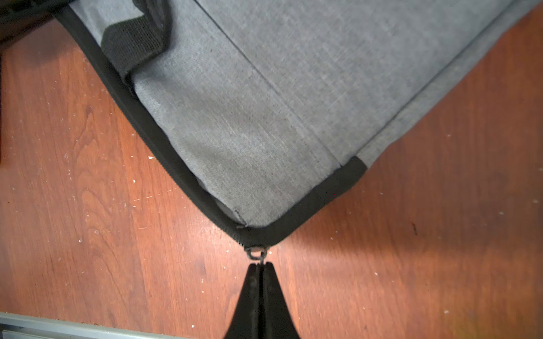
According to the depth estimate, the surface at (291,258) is 5.7 inches from the camera.
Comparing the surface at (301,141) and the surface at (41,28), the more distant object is the surface at (41,28).
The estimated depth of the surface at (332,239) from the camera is 5.4 inches.
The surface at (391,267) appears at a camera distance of 5.1 inches.
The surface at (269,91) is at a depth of 4.1 inches.
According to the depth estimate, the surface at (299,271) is 5.6 inches from the camera.
